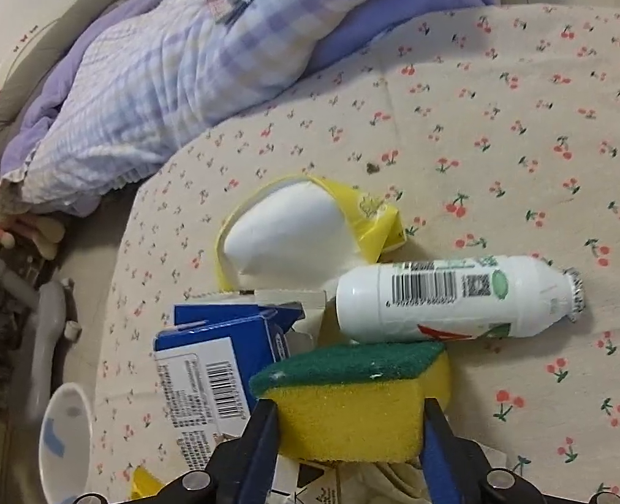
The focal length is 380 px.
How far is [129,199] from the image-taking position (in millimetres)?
1313

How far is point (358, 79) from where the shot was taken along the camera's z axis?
329mm

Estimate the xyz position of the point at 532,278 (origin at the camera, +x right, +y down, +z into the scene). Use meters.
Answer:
(0.096, 0.009, 0.145)

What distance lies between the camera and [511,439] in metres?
0.144

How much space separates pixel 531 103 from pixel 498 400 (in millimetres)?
210

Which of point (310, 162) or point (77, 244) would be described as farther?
point (77, 244)

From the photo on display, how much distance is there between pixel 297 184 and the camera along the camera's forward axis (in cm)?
19.8

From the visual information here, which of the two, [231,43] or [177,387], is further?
[231,43]

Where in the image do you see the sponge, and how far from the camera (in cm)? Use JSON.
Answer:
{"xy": [352, 403], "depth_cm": 11.1}

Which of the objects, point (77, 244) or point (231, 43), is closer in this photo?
point (231, 43)

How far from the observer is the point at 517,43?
0.843ft

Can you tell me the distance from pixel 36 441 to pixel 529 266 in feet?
5.250

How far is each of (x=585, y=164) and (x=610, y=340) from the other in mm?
115

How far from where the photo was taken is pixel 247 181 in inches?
13.55

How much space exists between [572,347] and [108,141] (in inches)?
30.77

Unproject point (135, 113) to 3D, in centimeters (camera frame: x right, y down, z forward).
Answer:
(-30.2, -24.7, 57.7)

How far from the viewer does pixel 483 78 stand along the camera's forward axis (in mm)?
261

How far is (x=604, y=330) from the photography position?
143 mm
